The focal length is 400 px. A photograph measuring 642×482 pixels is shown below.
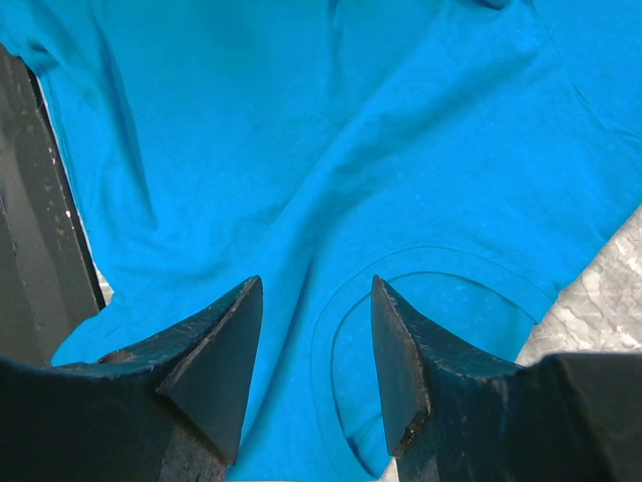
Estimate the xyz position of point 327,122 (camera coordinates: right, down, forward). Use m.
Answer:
(-0.001, -0.088, 0.298)

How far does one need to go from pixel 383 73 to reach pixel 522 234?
0.150 metres

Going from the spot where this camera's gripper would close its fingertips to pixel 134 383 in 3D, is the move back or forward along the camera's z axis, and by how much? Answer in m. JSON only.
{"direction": "back", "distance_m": 0.094}

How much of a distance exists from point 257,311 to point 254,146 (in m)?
0.200

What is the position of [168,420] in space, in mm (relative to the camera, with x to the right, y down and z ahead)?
(-27, 30, 66)

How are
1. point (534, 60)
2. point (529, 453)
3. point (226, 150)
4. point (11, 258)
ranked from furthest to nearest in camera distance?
point (11, 258) → point (226, 150) → point (534, 60) → point (529, 453)

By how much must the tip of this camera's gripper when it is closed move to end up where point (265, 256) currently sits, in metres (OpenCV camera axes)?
(-0.040, -0.006, 0.130)

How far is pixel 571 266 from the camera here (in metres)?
0.248

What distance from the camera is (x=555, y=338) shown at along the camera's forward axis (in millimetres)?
257

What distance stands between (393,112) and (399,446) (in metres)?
0.227

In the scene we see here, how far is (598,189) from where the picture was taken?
0.251 meters

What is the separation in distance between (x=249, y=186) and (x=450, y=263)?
0.162m

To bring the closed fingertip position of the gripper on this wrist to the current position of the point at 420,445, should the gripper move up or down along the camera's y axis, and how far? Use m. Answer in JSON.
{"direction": "down", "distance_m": 0.017}

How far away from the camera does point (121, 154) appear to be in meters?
0.328

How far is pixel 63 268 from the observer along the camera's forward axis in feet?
1.123

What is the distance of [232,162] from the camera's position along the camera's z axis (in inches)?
12.35

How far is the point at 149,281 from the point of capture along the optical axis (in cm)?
31.7

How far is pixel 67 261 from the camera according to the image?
34.2 cm

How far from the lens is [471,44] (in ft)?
0.881

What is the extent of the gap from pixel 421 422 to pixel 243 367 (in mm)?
66

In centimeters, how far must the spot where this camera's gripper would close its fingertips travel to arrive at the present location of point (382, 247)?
14.2

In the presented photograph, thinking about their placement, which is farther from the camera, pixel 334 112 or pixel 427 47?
pixel 334 112

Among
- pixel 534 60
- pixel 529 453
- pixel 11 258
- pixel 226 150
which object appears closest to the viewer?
pixel 529 453

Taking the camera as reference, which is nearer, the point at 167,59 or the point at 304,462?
the point at 304,462

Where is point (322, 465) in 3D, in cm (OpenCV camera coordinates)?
(-0.5, 16.2, 28.0)

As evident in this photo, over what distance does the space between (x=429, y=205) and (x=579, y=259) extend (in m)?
0.100

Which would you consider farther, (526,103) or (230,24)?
(230,24)
